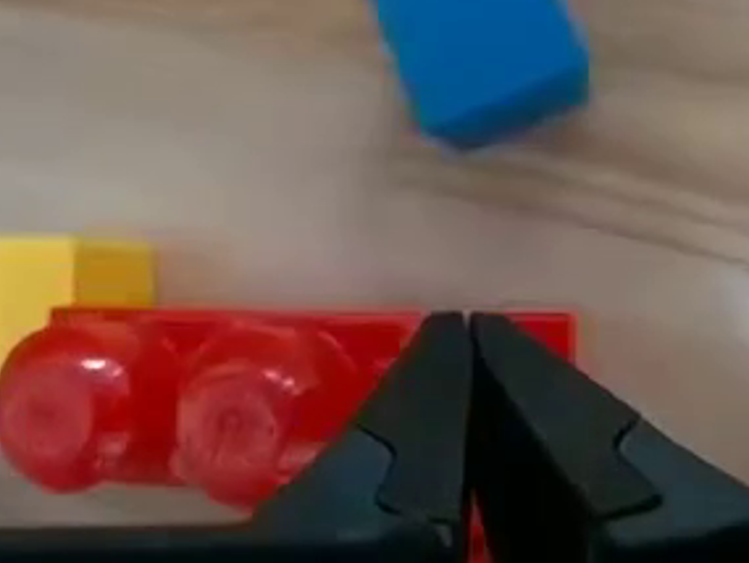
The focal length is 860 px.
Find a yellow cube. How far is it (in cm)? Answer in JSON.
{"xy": [19, 277], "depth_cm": 17.2}
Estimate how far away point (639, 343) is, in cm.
16.4
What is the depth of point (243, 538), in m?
0.035
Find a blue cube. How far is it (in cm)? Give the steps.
Location: (487, 46)
Edges: (401, 77), (561, 3)
Apparent size = sqrt((561 - 401)^2 + (77 - 3)^2) = 176 px
Real size ≈ 3.0 cm
Depth = focal length * real size / apparent size = 860 * 3.0 / 176 = 14.7 cm
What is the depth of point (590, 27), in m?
0.173
